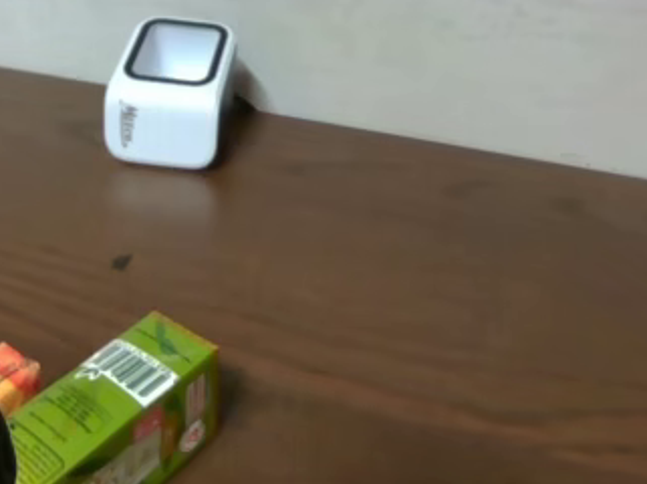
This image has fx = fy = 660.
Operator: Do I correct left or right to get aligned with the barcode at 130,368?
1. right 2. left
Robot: 2
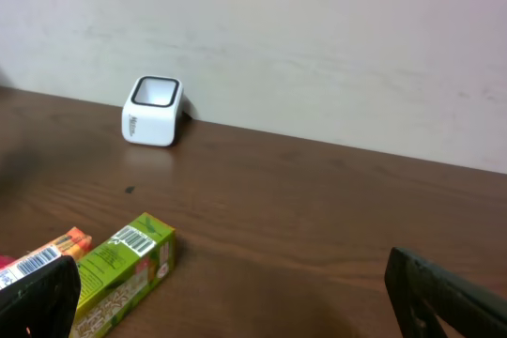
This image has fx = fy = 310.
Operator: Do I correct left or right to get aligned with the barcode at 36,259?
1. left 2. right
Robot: 1
